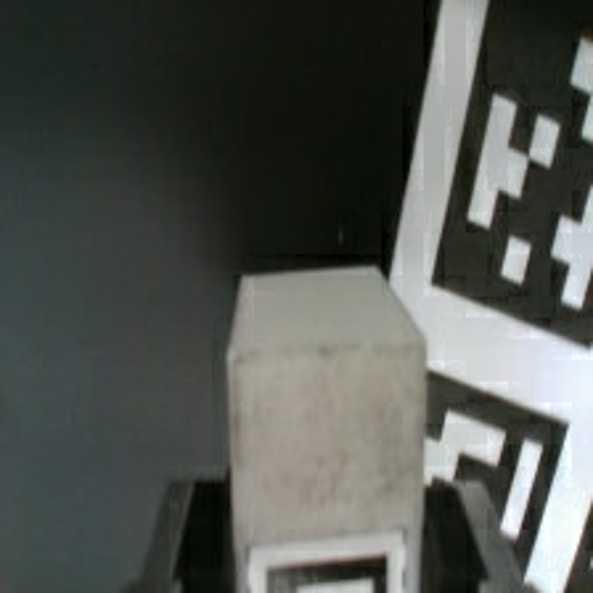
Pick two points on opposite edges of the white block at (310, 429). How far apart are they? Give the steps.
Physical size ≈ 2.9 cm
Endpoints: (232, 431), (422, 428)
Size in the image = √((422 − 232)² + (431 − 428)²) = 190 px
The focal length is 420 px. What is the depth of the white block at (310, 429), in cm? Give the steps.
Depth = focal length × physical size ÷ size in the image = 420 × 2.9 ÷ 190 = 6.4 cm
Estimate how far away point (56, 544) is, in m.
0.123
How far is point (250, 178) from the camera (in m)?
0.105
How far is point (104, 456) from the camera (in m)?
0.118
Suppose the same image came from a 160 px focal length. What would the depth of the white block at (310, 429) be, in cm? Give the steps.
Depth = focal length × physical size ÷ size in the image = 160 × 2.9 ÷ 190 = 2.4 cm
